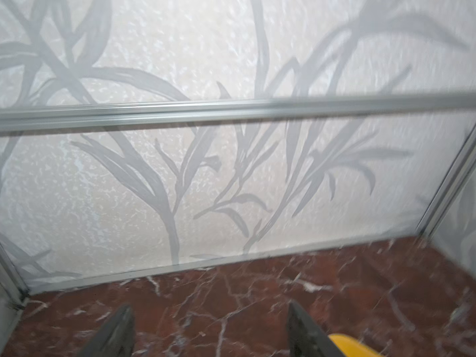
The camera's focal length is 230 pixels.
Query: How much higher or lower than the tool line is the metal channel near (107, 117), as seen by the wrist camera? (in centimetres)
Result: 1.5 cm up relative to the gripper axis.
